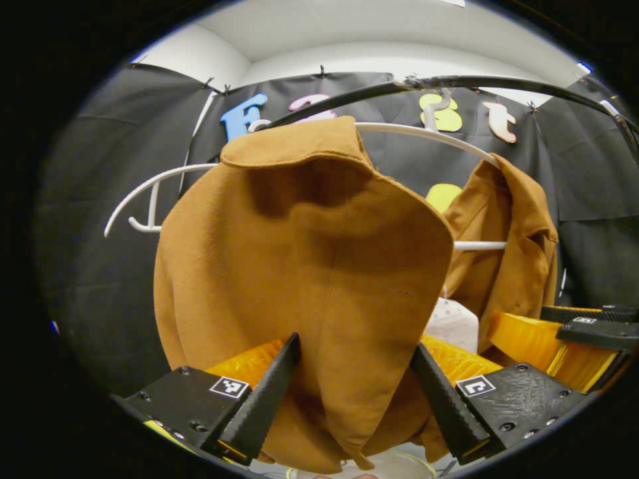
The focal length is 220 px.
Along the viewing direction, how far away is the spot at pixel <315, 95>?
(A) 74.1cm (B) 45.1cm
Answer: (A)
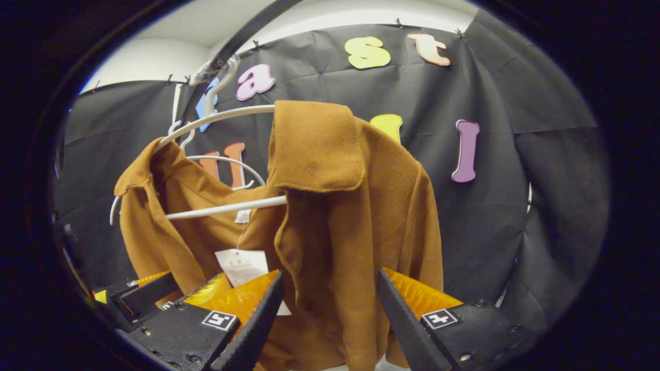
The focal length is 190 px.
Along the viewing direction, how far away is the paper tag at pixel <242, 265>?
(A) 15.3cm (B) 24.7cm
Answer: (A)
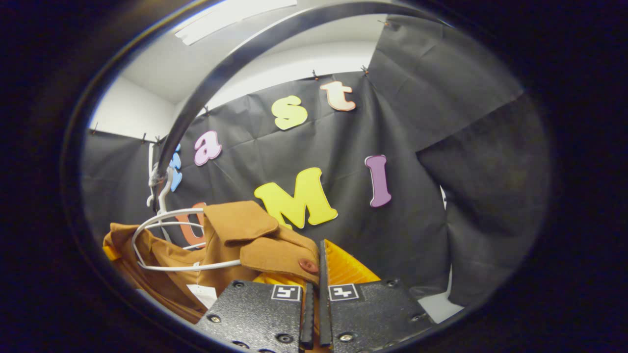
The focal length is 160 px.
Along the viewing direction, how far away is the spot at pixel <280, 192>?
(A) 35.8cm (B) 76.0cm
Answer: (B)
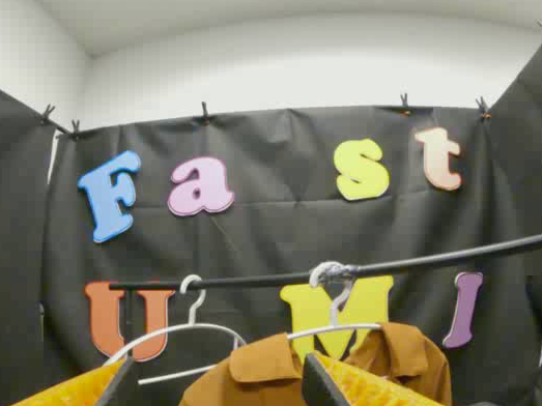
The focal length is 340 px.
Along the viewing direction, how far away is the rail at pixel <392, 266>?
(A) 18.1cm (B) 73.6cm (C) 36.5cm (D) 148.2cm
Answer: (C)
